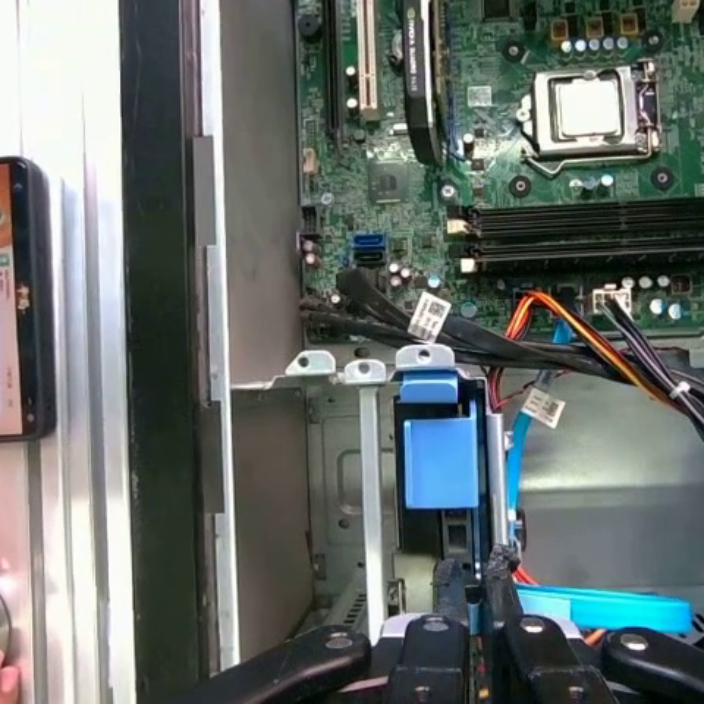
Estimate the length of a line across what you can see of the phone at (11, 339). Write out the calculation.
Physical size ≈ 16.6 cm
Opposite edges: (11, 157), (11, 440)
Apparent size = 440 - 157 = 283 px
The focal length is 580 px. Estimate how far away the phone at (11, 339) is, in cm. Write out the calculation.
Depth = focal length * physical size / apparent size = 580 * 16.6 / 283 = 34.0 cm
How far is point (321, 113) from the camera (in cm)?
31.9
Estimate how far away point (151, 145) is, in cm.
16.1
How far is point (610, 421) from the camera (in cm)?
32.2
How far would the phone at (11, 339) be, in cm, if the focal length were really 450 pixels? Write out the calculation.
Depth = focal length * physical size / apparent size = 450 * 16.6 / 283 = 26.4 cm
